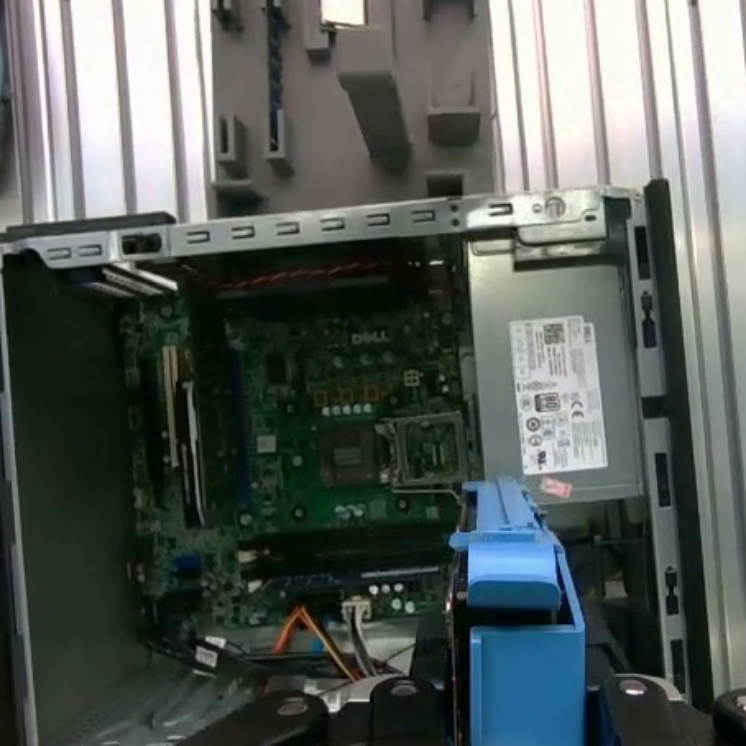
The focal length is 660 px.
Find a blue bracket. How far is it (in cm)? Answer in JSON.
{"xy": [524, 666], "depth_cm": 12.0}
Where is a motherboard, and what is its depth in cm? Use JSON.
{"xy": [306, 446], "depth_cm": 46.8}
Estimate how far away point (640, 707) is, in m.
0.106
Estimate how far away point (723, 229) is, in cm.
49.4
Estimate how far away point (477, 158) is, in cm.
48.6
